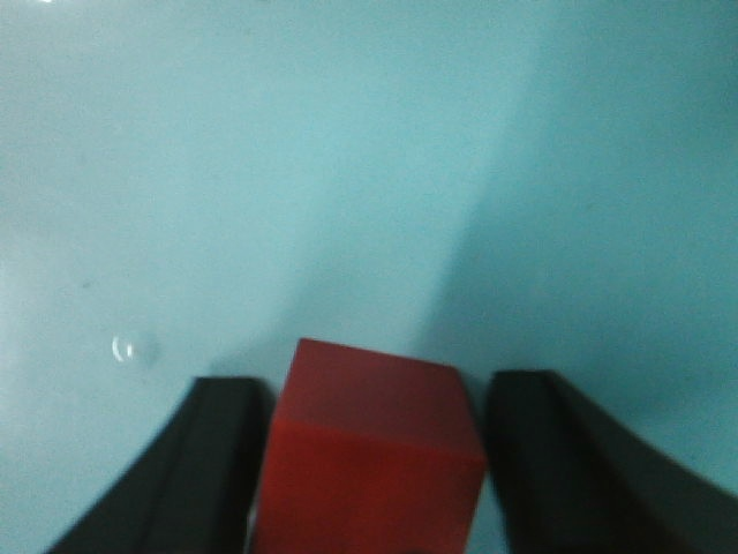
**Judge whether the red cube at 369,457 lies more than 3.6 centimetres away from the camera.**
yes

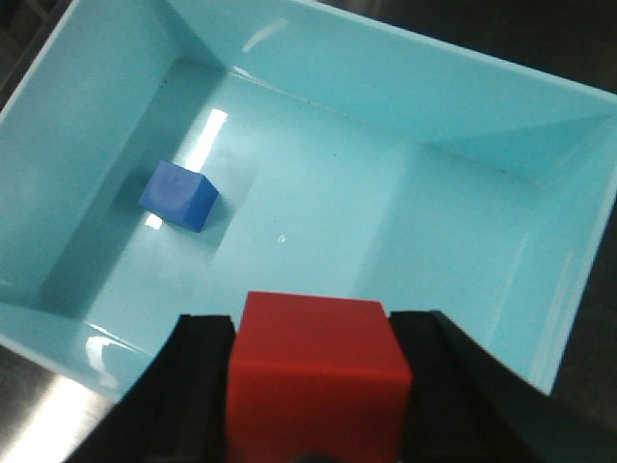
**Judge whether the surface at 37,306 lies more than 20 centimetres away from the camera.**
yes

